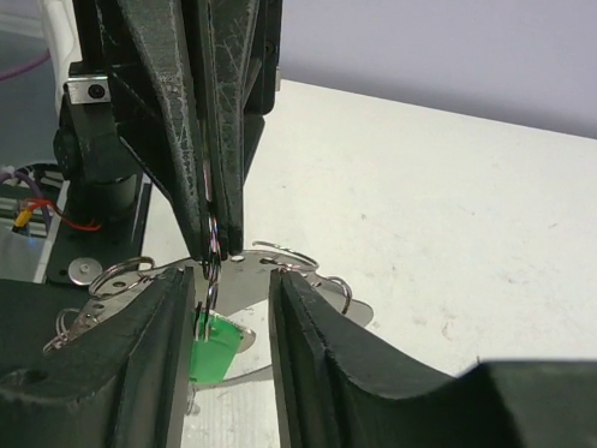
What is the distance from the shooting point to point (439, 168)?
27.83 inches

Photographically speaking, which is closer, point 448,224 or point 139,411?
point 139,411

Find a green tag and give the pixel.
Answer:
(214,351)

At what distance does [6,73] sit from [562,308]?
69.8 centimetres

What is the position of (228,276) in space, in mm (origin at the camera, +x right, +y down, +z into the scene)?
(-20, 15, 149)

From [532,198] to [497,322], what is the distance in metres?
0.22

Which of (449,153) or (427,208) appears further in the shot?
(449,153)

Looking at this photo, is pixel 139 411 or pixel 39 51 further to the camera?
pixel 39 51

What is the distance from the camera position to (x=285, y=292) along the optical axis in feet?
0.40

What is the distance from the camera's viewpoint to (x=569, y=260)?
2.224ft

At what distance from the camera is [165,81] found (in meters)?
0.14

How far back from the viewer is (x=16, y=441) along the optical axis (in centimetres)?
4.0

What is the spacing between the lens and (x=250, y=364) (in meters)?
0.47

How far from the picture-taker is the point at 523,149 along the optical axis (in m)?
0.79

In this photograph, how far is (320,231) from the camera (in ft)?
1.91

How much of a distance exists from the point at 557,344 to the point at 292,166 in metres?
0.35

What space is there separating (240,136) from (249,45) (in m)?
0.03

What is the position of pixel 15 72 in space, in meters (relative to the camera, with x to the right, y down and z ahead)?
(-0.337, -0.180, 0.582)
